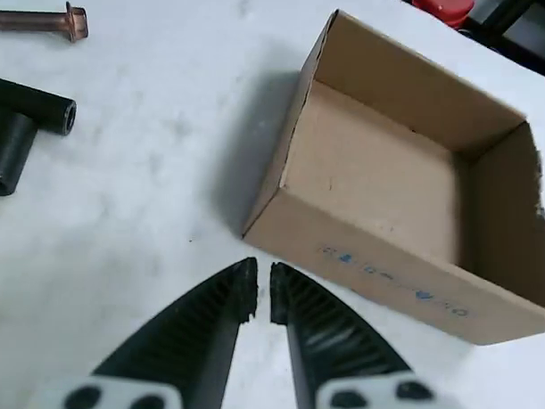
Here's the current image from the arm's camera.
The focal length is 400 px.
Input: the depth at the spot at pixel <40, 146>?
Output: Roughly 19.8 cm from the viewpoint.
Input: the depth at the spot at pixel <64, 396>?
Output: Roughly 7.4 cm from the viewpoint.
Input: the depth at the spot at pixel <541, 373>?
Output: Roughly 23.4 cm from the viewpoint.
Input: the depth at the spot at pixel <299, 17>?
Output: Roughly 31.0 cm from the viewpoint.
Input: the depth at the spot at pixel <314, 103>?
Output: Roughly 27.8 cm from the viewpoint.
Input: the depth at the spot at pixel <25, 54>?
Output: Roughly 21.9 cm from the viewpoint.
